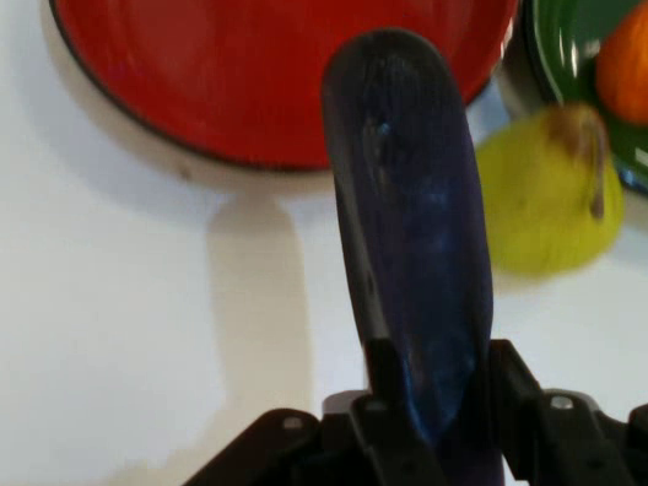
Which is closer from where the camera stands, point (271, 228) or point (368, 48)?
point (368, 48)

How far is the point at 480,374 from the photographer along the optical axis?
0.173 meters

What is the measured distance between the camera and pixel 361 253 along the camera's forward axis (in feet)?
0.586

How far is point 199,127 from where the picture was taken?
0.374 meters

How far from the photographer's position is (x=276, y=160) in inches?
13.59

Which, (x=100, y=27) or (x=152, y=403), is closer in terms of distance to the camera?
(x=152, y=403)

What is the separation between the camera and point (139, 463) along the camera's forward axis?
1.111 feet

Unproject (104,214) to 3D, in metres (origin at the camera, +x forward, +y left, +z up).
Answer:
(0.371, 0.110, 0.014)

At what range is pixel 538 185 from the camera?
1.051 ft

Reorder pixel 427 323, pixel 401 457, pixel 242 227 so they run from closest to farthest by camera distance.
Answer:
pixel 401 457 < pixel 427 323 < pixel 242 227

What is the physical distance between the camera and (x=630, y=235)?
396mm

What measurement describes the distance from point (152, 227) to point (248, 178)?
0.055m

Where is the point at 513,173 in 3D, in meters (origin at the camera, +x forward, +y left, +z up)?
(0.327, -0.083, 0.030)

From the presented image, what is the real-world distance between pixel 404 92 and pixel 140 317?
22.2cm

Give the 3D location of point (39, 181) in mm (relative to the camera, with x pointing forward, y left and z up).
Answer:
(372, 143, 31)

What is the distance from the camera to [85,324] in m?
0.354

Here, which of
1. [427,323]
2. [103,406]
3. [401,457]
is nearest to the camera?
[401,457]

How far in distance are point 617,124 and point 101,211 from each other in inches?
10.90

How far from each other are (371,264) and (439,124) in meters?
0.037

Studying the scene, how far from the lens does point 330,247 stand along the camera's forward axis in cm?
37.7

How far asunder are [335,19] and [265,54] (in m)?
0.045

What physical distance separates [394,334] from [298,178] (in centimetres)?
22.2

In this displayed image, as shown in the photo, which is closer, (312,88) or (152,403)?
(152,403)
